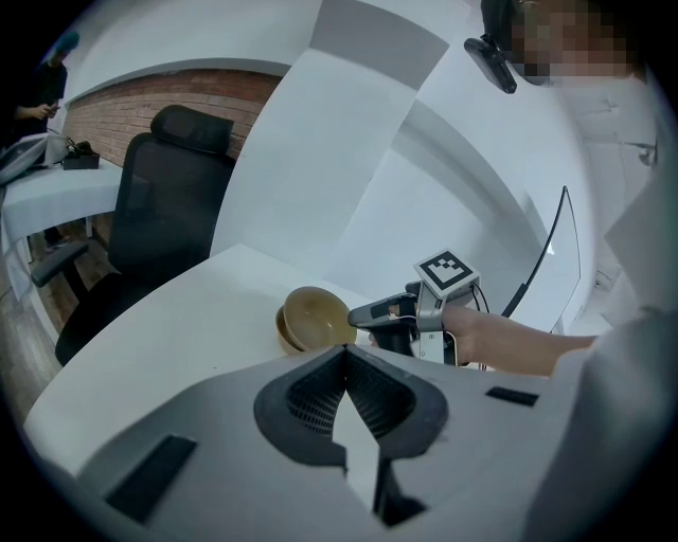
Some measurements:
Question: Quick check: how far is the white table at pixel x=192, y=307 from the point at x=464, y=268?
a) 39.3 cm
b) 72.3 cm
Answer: a

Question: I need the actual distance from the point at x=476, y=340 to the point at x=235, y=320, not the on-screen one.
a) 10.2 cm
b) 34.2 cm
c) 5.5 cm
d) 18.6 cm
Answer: b

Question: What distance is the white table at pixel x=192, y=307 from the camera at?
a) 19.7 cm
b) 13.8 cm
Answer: a

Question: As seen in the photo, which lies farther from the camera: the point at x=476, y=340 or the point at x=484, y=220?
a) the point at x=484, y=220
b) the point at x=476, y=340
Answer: a

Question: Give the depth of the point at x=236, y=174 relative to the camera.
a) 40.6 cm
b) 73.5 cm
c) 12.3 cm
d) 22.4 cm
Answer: a

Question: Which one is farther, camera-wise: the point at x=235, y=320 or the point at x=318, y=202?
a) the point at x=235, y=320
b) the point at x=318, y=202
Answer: b

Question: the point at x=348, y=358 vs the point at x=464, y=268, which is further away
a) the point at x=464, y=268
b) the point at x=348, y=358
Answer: a

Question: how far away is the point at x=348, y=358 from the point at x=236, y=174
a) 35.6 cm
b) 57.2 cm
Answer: b

